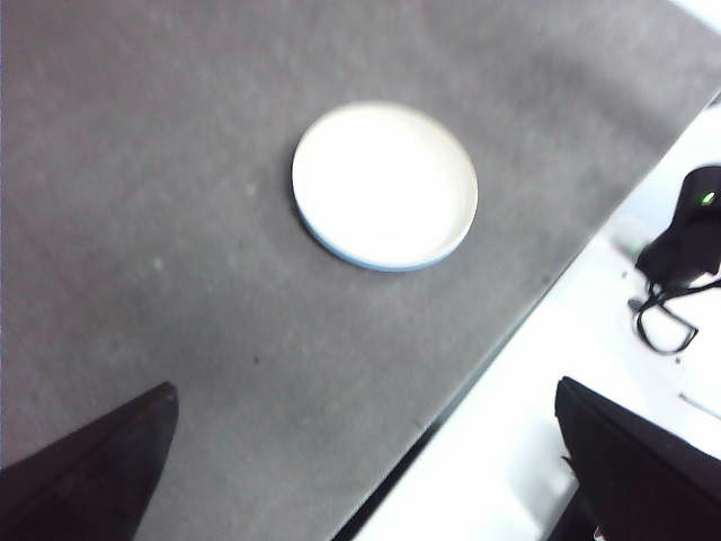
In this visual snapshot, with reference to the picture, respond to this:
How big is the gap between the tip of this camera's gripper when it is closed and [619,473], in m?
0.054

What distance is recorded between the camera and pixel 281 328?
0.486 m

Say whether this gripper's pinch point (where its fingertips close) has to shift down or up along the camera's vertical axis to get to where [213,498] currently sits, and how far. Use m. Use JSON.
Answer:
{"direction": "down", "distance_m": 0.153}

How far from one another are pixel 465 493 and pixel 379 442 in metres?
0.085

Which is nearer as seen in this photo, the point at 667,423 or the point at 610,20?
the point at 667,423

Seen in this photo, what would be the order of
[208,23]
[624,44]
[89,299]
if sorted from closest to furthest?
[89,299]
[208,23]
[624,44]

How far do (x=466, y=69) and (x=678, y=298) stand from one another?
1.288 ft

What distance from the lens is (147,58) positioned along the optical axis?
61.7 cm

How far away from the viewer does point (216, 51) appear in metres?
0.640

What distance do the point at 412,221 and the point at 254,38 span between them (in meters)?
0.329

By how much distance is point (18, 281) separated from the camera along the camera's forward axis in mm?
467

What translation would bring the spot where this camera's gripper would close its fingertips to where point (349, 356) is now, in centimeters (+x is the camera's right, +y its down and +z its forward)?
(-1.9, 5.2, 36.1)

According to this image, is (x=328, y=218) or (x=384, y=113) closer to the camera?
(x=328, y=218)

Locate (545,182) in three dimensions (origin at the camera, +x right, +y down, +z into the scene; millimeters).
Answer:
(217, -109, 630)

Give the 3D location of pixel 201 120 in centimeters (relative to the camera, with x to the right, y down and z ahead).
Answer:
(-19.2, -17.3, 58.8)

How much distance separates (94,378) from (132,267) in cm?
10.8

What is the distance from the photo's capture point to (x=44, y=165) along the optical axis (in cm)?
52.8

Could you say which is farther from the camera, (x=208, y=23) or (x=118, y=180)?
(x=208, y=23)

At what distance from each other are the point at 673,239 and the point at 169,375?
50.6 centimetres

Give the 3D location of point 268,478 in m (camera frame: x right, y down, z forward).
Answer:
(-0.083, 0.172, 0.425)

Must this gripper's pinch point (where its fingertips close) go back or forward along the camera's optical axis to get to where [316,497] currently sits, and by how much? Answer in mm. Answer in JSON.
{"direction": "forward", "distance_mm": 302}

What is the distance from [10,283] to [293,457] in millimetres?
300

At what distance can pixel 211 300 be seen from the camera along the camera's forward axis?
487 millimetres

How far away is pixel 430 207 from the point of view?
572mm

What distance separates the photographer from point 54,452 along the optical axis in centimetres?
8.9

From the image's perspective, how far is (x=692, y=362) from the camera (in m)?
0.534

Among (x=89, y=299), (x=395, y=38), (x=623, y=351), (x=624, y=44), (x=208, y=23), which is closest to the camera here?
(x=89, y=299)
